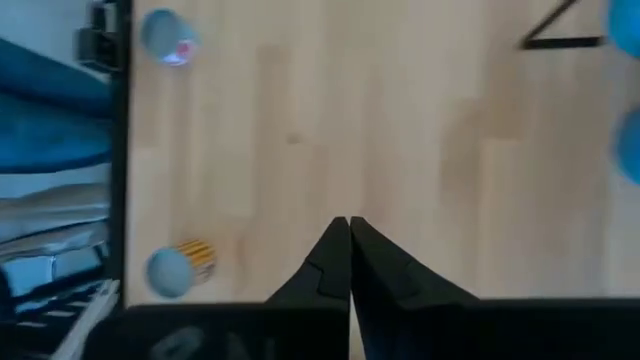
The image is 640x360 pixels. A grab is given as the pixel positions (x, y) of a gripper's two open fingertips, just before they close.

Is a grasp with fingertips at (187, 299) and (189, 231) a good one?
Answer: Yes

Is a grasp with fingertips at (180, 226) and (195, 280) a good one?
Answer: No

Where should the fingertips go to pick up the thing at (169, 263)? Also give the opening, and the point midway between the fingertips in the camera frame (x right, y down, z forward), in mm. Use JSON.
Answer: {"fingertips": [[173, 237], [196, 295]], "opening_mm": 83, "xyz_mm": [-176, 114, 428]}

